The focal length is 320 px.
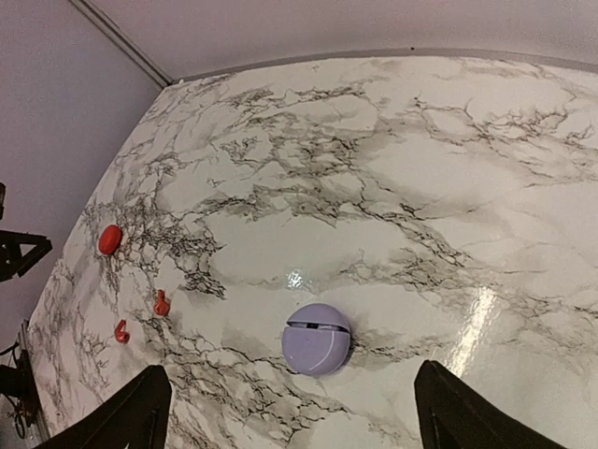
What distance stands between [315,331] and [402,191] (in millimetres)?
127

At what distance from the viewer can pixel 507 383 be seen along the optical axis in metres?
0.143

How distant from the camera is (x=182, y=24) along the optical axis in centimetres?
51.1

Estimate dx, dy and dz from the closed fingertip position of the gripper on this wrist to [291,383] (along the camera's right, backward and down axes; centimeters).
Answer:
(-0.1, -12.2, 6.6)

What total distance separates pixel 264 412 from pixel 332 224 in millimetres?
160

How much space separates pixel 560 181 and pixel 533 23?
0.580 ft

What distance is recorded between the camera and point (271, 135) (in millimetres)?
370

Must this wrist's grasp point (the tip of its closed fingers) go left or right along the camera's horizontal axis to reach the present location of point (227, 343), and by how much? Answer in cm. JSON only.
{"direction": "left", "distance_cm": 5.6}

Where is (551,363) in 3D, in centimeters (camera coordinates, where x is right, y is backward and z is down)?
(15.4, -13.3, 8.3)

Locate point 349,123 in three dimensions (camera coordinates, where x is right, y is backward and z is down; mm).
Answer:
(60, -312, -99)

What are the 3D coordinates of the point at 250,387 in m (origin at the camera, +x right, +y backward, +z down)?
(-0.032, -0.230, 0.130)

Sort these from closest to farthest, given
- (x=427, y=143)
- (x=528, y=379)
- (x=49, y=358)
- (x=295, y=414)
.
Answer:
1. (x=528, y=379)
2. (x=295, y=414)
3. (x=427, y=143)
4. (x=49, y=358)

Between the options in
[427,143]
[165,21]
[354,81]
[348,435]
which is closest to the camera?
[348,435]

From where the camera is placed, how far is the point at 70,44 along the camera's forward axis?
0.560 metres

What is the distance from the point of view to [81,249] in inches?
21.12

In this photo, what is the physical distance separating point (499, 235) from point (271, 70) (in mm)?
397

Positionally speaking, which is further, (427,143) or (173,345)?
(173,345)

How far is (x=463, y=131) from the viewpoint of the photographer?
0.781 feet

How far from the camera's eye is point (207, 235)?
34.2 centimetres

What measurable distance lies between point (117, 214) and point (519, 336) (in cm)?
57.0

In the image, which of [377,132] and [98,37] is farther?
[98,37]

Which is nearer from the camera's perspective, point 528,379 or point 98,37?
point 528,379

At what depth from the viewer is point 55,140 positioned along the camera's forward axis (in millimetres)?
601

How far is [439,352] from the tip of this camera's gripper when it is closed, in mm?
126

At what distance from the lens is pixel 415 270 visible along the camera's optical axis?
210 millimetres

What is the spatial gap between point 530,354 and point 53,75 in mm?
910

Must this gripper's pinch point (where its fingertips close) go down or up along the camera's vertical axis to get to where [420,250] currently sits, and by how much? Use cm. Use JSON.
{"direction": "up", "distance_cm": 3.2}
